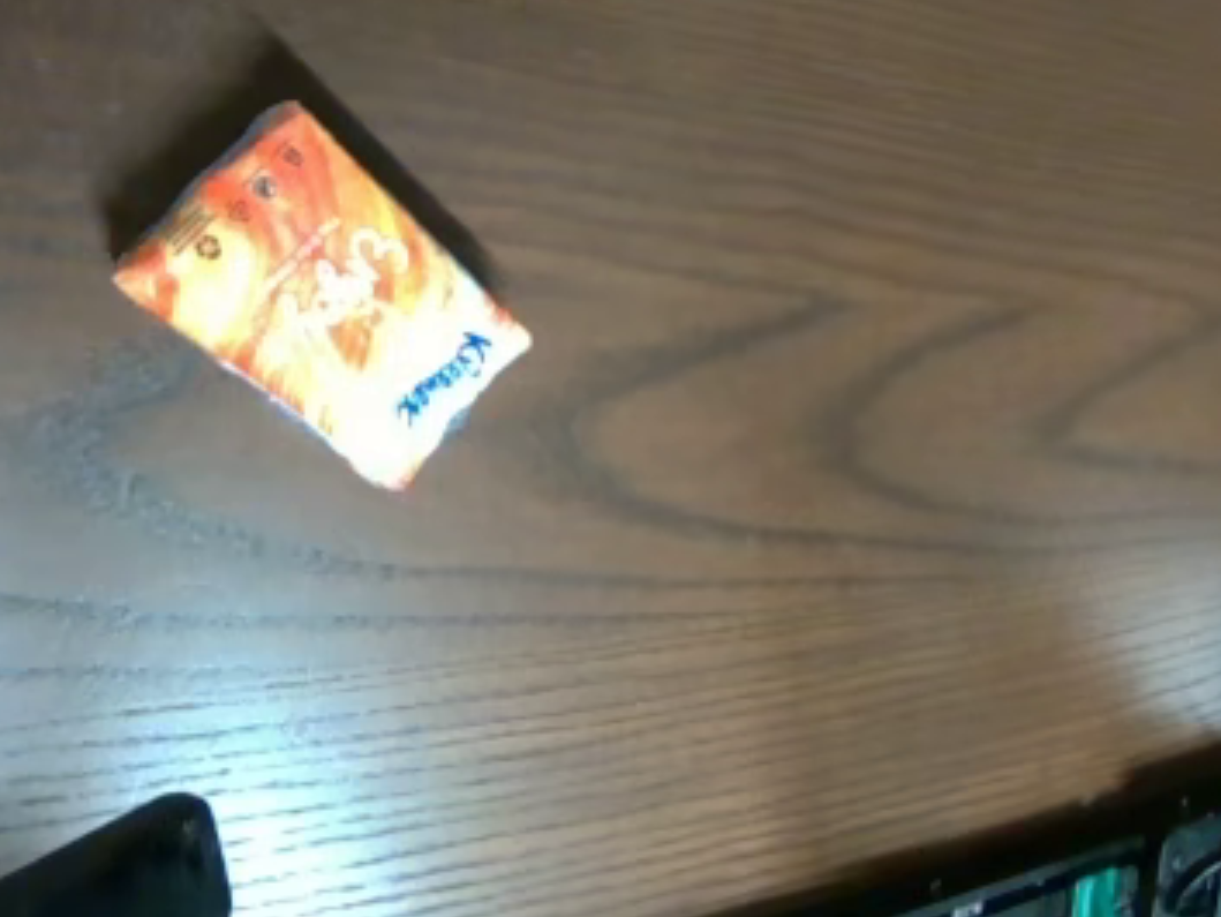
**Edge to edge, how wide is the orange box located at (288, 268) in millimeters? Roughly is fine.**
Best guess: 48 mm.

